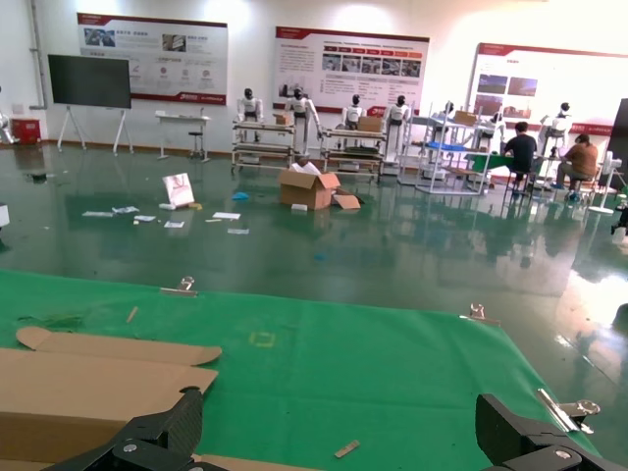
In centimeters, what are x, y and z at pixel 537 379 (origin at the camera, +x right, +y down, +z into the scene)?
(33.7, 21.6, 58.0)

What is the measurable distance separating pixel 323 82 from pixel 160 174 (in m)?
3.71

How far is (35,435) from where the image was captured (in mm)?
381

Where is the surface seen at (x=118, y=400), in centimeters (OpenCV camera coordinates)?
(-22.0, 18.1, 42.3)

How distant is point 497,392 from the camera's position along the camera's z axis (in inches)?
21.43

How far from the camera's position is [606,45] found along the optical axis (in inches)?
263.28

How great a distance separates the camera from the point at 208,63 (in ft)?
24.23

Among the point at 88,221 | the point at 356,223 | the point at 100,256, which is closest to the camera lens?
the point at 100,256

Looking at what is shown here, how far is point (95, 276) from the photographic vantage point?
2385 millimetres

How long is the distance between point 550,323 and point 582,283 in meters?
1.00

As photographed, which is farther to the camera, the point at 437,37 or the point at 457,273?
the point at 437,37

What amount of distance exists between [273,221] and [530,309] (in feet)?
7.83

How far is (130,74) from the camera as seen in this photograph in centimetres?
735.8

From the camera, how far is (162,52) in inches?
287.45

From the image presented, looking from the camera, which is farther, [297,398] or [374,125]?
[374,125]

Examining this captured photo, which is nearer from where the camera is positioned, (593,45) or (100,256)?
(100,256)

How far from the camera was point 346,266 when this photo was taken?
9.723ft

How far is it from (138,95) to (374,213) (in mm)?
5672

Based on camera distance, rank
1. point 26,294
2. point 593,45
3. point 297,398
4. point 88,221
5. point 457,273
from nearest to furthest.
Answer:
point 297,398 < point 26,294 < point 457,273 < point 88,221 < point 593,45

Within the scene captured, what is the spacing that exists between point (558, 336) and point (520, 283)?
767mm

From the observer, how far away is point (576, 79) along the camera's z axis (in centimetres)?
668.5

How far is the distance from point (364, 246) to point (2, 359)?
3.05 m

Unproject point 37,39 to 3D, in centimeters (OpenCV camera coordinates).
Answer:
(-524.9, -374.1, 717.1)
